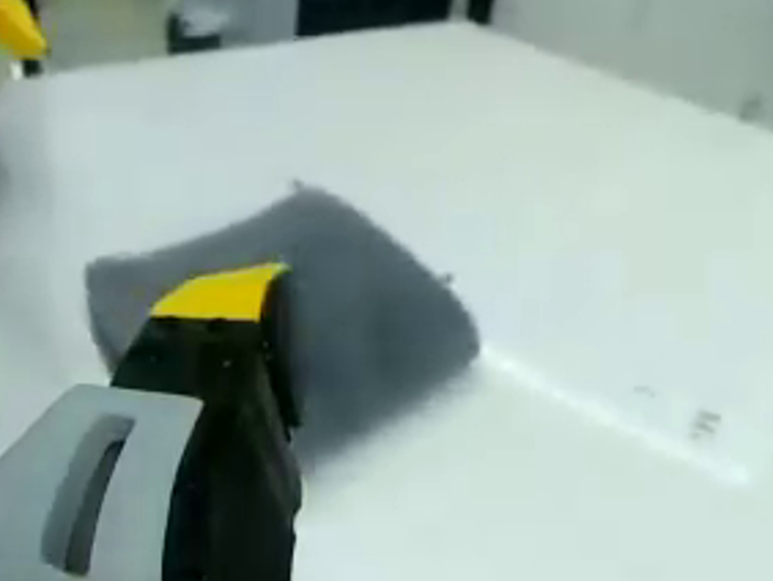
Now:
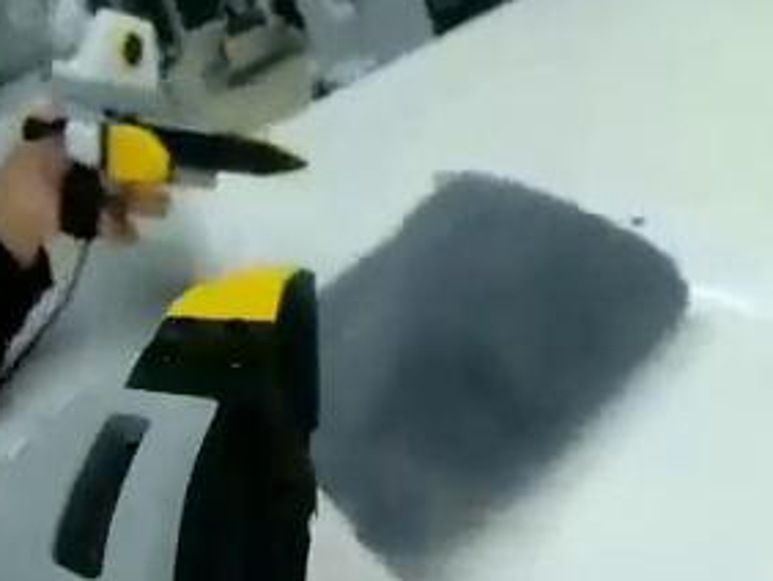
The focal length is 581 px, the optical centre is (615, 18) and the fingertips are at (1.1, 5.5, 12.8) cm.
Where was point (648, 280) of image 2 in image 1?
[448, 329]
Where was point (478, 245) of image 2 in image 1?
[317, 256]
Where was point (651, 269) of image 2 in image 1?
[453, 321]
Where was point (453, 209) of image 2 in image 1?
[305, 219]
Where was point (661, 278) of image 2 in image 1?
[460, 331]
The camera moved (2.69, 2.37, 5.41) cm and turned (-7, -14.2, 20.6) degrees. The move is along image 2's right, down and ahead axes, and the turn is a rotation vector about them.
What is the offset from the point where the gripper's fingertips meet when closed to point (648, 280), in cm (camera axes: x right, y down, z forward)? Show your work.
In image 1: (448, 329)
Lens distortion: too large to triangulate
Depth by eye ~ 26.3 cm
Right of the camera ~ 1.6 cm
Down from the camera ~ 12.9 cm
From the fingertips = (right, down, depth) - fingertips = (1.6, 12.9, 26.3) - (1.1, 5.5, 12.8) = (0.5, 7.4, 13.5) cm
Between the fingers? no
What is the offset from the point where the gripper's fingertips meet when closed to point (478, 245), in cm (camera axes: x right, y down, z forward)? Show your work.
In image 1: (317, 256)
Lens distortion: too large to triangulate
Depth by eye ~ 28.0 cm
Right of the camera ~ -7.1 cm
Down from the camera ~ 11.8 cm
From the fingertips = (right, down, depth) - fingertips = (-7.1, 11.8, 28.0) - (1.1, 5.5, 12.8) = (-8.2, 6.3, 15.2) cm
Between the fingers? no
